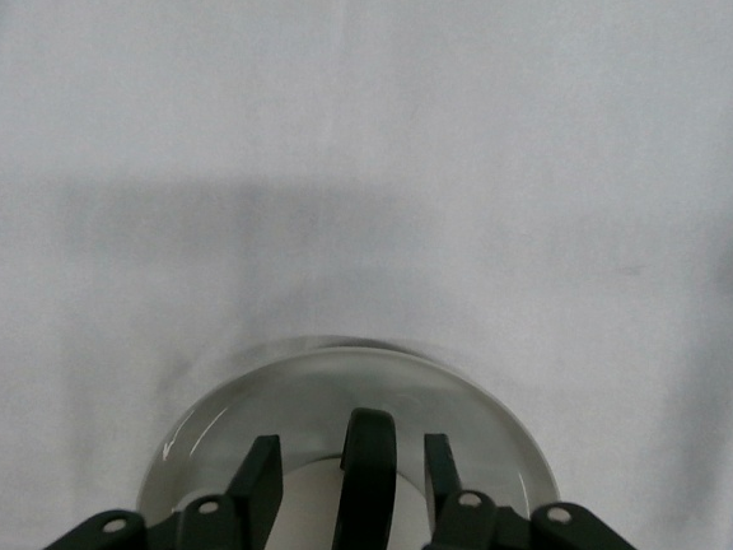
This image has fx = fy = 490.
estimated depth of the surface at column 171, row 418: 22 centimeters
the surface at column 552, row 238 observed depth: 20 centimeters
depth of the surface at column 298, row 208: 20 centimeters
